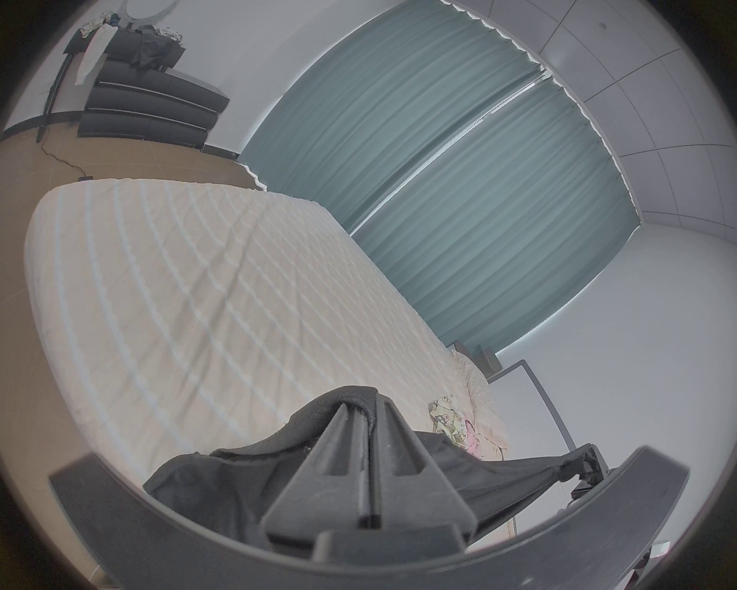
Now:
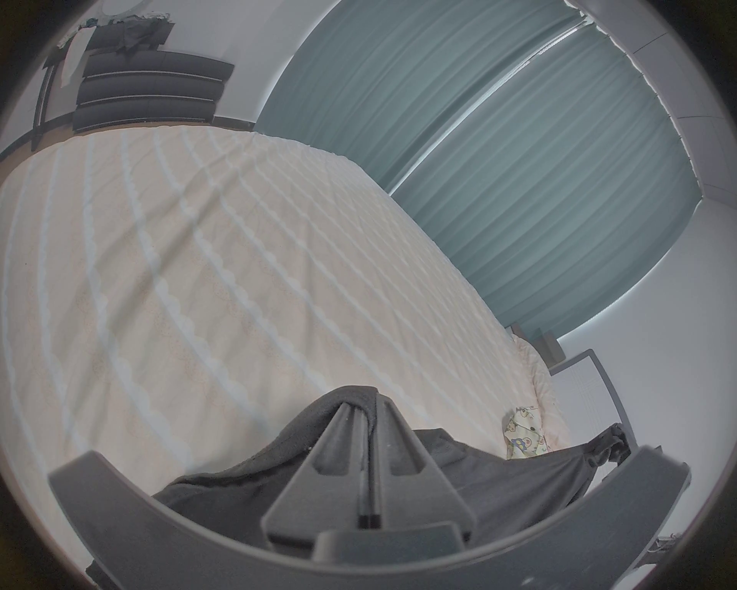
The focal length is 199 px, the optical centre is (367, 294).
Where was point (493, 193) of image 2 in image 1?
[435, 235]
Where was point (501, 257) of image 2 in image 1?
[442, 287]
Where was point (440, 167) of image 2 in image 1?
[394, 213]
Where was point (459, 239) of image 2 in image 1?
[408, 272]
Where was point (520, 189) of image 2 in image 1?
[458, 232]
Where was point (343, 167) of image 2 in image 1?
[316, 214]
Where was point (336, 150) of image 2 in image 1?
[309, 190]
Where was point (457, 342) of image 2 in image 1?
[392, 349]
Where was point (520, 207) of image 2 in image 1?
[458, 246]
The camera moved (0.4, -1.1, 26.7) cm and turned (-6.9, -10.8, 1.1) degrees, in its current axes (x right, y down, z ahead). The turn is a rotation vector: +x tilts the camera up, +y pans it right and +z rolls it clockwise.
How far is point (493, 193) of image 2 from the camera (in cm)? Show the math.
Match in image 1: (435, 235)
Lens distortion: too large to triangulate
Estimated depth ≈ 108.9 cm
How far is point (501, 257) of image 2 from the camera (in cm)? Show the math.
Match in image 1: (442, 287)
Lens distortion: too large to triangulate
Estimated depth ≈ 124.3 cm
